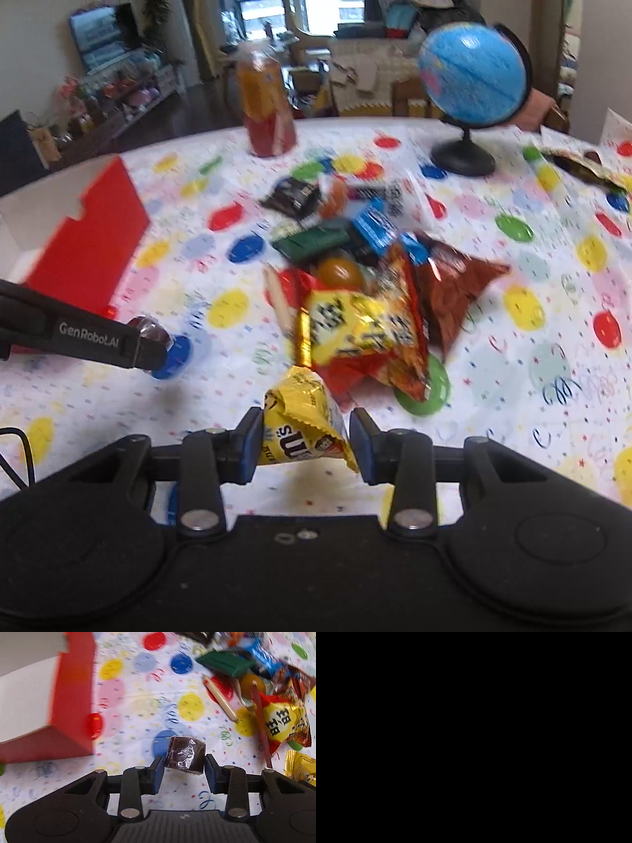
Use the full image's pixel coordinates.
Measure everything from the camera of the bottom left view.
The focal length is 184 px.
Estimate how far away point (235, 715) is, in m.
0.253
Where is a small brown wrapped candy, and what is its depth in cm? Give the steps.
Location: (186, 755)
Opposite edges: (183, 771), (190, 737)
Apparent size = √((190 − 183)² + (771 − 737)²) = 35 px
Actual size ≈ 2.9 cm
Depth = focal length × actual size / apparent size = 184 × 2.9 / 35 = 15.2 cm
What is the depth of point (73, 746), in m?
0.174
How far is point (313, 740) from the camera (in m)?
0.257
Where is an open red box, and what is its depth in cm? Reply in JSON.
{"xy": [70, 688], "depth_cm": 17.4}
